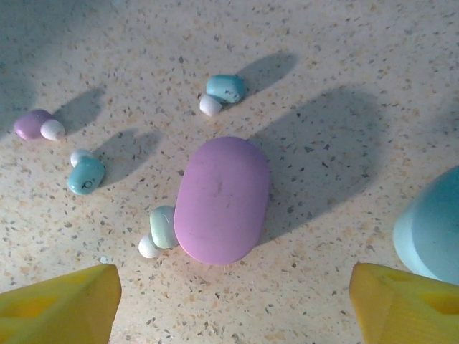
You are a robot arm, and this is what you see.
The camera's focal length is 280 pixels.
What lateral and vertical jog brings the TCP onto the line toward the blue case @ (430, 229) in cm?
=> right 7.9, up 0.3
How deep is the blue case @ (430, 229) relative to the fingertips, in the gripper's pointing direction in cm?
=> 2.3
